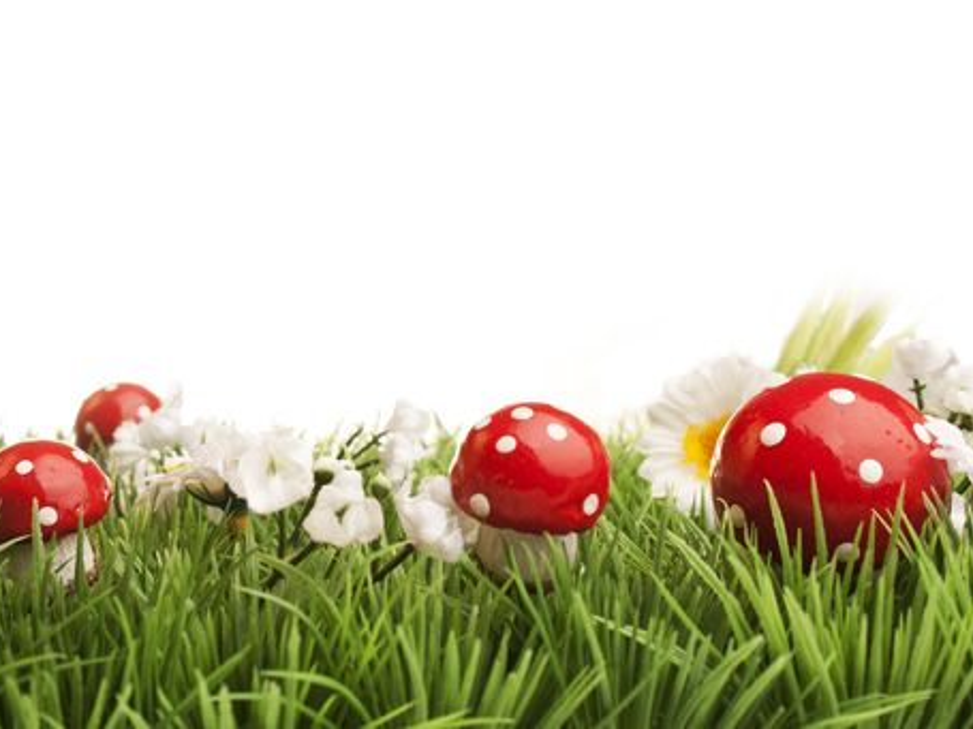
### I want to know how far the white flower cluster seen at (x=294, y=475) is from the camera. No need to be exact.
Around 45 centimetres.

### What is the Euclidean distance between the mushroom stem seen at (x=520, y=552) and the white flower cluster seen at (x=294, y=475)? No need to be exact.
About 5 centimetres, straight-line.

### Looking at this photo, is the white daisy flower seen at (x=696, y=426) or the tiny white blossom seen at (x=435, y=520) farther from where the picture was taken?
Farther: the white daisy flower

### Depth of the red mushroom with white spots seen at (x=830, y=456) from the viewer? No need to be exact.
It's about 46 centimetres away.

### dist the tiny white blossom seen at (x=435, y=520) to the red mushroom with white spots seen at (x=830, y=456)? No need to be exact.
approx 9 centimetres

### hey which is further back, the surface at (x=847, y=492) or the surface at (x=726, y=390)
The surface at (x=726, y=390) is farther.

